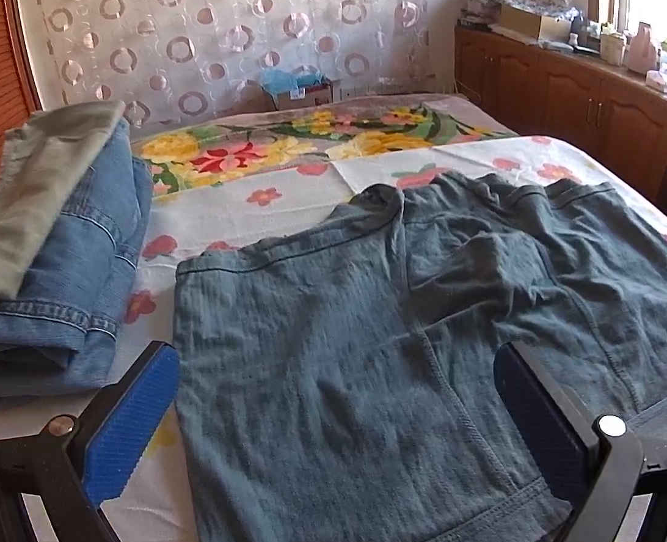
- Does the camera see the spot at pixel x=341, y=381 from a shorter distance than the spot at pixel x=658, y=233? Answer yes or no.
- Yes
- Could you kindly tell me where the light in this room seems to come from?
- The light appears to be daylight from a bright window at the upper right.
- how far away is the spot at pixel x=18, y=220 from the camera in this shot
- 171 mm from the camera.
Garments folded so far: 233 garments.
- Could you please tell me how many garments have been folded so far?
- So far, 233 garments have been folded.
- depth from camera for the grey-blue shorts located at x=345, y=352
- The depth is 220 mm.
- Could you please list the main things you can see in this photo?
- The photo shows a blue-grey garment spread on a bed, a stack of folded clothes, floral bedding, wooden cabinets with items on top, and two gripper fingers.
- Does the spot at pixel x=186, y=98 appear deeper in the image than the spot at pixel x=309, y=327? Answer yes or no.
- Yes
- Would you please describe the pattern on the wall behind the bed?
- The wall behind the bed is decorated with pinkish rings and dots on a pale background.
